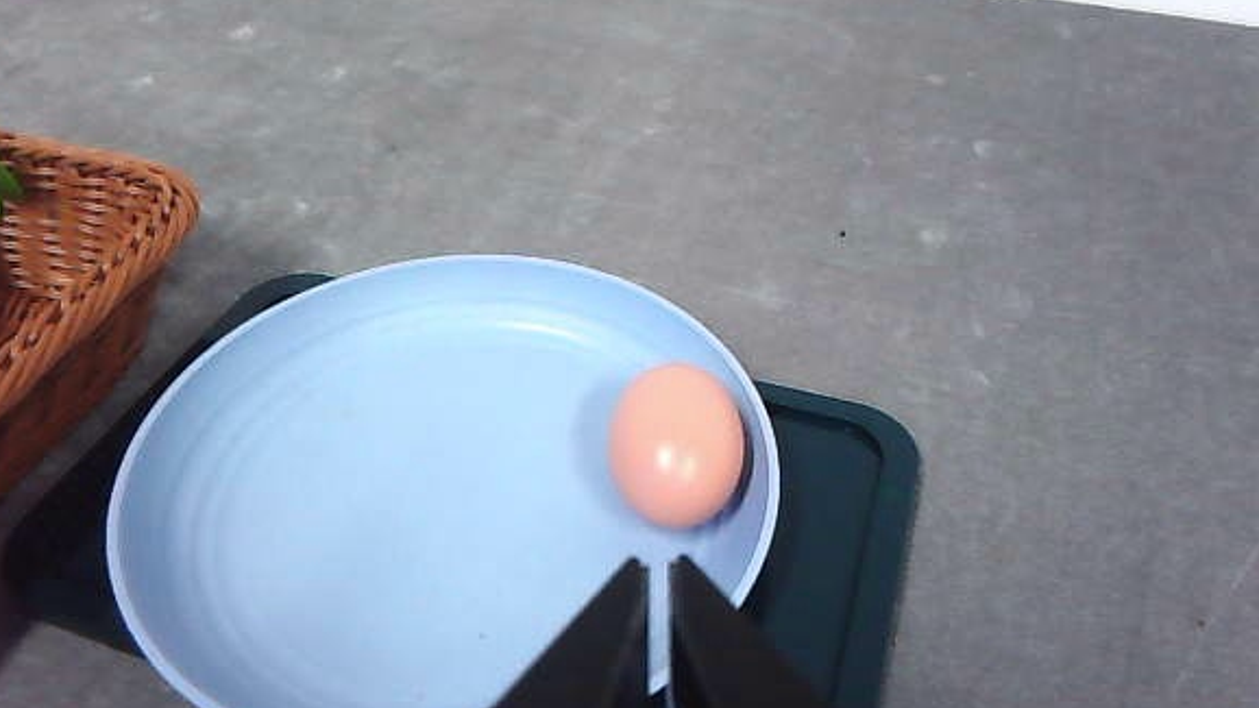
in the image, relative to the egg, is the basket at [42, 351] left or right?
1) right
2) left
2

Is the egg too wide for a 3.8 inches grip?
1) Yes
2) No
2

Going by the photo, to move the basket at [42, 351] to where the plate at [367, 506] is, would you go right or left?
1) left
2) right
2

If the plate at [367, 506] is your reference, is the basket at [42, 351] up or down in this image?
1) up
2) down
1

